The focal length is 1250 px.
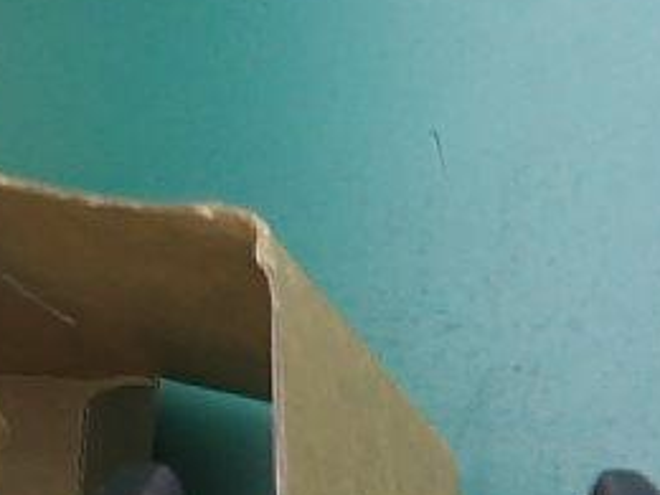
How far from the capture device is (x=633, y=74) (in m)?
0.43

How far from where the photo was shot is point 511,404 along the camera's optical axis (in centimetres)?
40.8

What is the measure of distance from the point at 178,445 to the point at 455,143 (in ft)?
0.47

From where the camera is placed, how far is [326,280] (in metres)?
0.44

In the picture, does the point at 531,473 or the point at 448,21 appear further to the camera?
the point at 448,21

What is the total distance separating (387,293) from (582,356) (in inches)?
2.75

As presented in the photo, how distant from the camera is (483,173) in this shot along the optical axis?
436 mm

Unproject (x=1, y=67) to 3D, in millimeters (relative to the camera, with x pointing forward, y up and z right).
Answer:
(500, 71, -130)

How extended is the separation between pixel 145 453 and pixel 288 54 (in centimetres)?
16.0

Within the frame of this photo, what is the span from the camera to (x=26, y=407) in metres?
0.38

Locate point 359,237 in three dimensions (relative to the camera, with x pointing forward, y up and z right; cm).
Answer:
(44.0, 0.4, 1.0)

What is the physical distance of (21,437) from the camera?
371mm

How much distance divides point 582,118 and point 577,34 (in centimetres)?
3.3

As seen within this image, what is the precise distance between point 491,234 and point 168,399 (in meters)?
0.12

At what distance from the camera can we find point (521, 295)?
1.373 ft

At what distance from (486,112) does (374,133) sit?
0.04 meters

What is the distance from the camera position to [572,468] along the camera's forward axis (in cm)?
39.7

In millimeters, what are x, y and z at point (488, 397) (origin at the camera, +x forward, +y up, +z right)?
(411, -49, 52)

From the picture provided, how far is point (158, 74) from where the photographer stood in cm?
48.2
